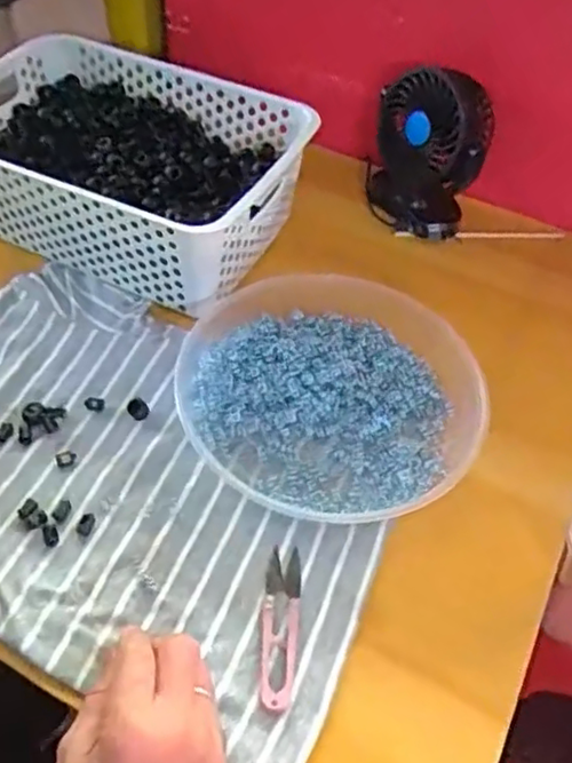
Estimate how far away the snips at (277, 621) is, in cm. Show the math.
Endpoints: (278, 549), (273, 715)
Real size ≈ 10.5 cm
Size in the image = √((278 - 273)² + (715 - 549)²) = 166 px
Focal length ≈ 710 px
Depth = focal length × real size / size in the image = 710 × 10.5 / 166 = 44.9 cm
